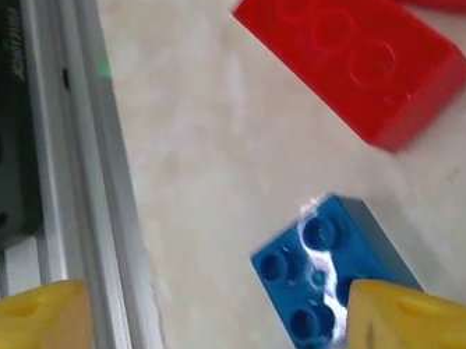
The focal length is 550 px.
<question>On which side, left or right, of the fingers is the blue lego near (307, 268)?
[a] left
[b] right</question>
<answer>[b]</answer>
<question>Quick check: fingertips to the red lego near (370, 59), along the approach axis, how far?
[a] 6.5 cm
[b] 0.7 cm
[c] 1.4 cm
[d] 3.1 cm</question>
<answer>[a]</answer>
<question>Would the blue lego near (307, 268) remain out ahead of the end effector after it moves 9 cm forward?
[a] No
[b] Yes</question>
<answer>[a]</answer>
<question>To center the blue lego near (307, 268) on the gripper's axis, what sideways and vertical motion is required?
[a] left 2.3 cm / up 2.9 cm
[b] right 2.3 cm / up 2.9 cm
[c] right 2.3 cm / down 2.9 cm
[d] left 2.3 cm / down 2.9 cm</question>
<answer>[c]</answer>
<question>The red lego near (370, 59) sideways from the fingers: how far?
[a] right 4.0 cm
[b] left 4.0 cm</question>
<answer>[a]</answer>
